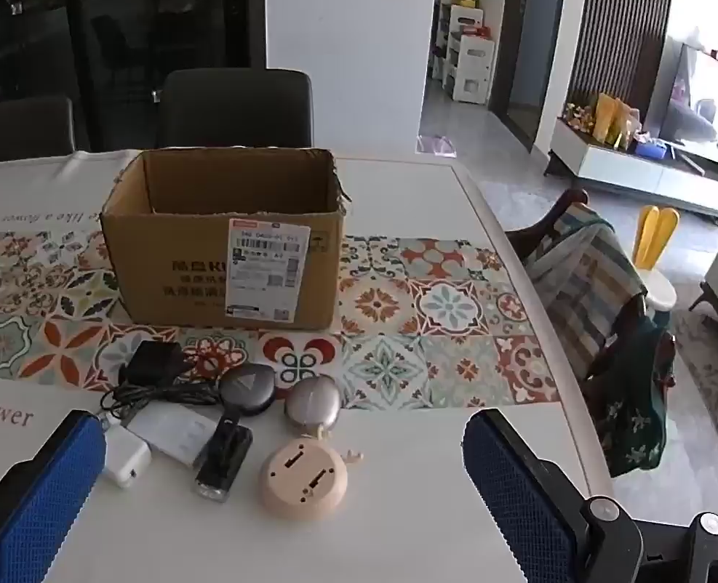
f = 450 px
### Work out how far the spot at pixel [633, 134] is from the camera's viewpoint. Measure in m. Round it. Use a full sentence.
Measured from the camera, the spot at pixel [633, 134] is 2.18m away.

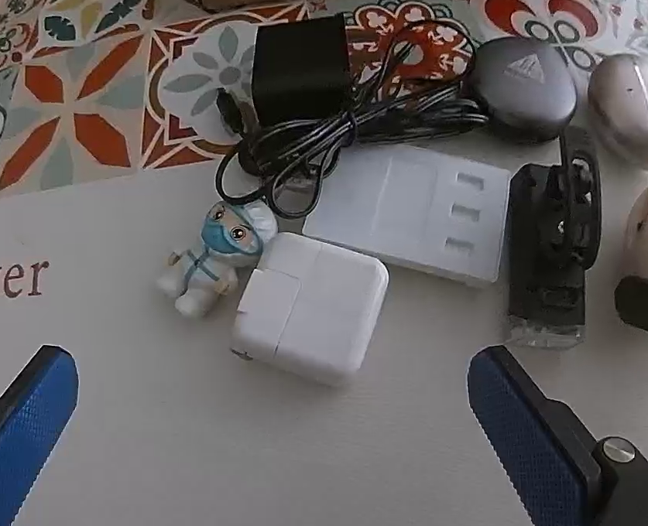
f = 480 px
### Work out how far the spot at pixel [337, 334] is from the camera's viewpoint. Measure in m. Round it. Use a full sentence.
Measured from the camera, the spot at pixel [337, 334] is 0.15m away.

